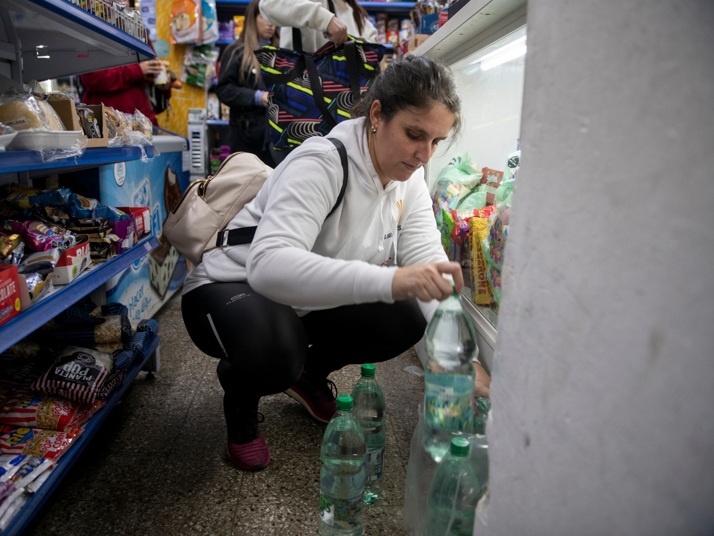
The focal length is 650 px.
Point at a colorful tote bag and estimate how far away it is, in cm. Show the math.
Pixel: (315, 87)
Edge pixels: (269, 119), (381, 45)
Apparent size = sqrt((381 - 269)^2 + (119 - 45)^2) = 134 px
True size: about 41.1 cm
Distance from the camera = focal length * true size / apparent size = 650 * 41.1 / 134 = 199.4 cm
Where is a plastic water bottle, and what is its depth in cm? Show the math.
Pixel: (448, 376)
Edge pixels: (440, 460), (454, 292)
Apparent size = sqrt((454 - 440)^2 + (460 - 292)^2) = 169 px
True size: about 30.3 cm
Distance from the camera = focal length * true size / apparent size = 650 * 30.3 / 169 = 116.5 cm
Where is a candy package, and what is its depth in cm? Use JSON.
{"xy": [8, 442], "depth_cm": 127.3}
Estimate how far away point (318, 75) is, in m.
1.965
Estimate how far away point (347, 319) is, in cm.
149.1
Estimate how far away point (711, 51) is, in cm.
70.2
